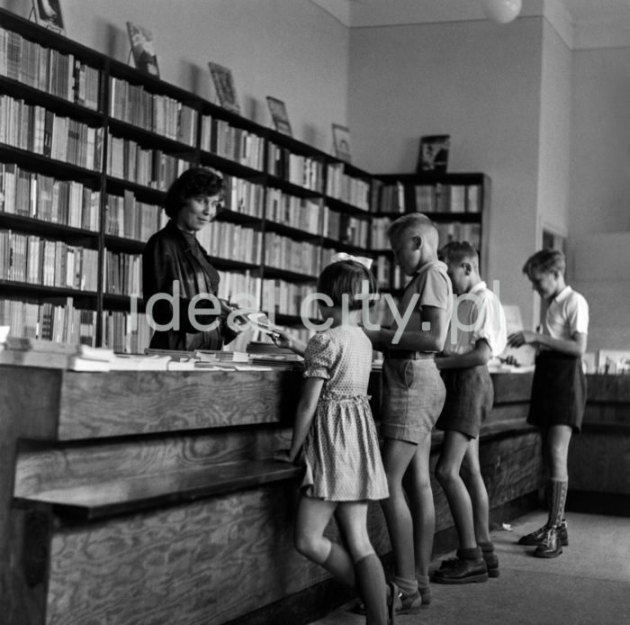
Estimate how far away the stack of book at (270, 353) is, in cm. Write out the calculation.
Endpoints: (246, 353), (300, 357)
True span ≈ 18.5 cm
Apparent span = √((300 - 246)² + (357 - 353)²) = 54 px
Focal length ≈ 1000 px
Distance from the camera = focal length × true span / apparent span = 1000 × 18.5 / 54 = 342.6 cm
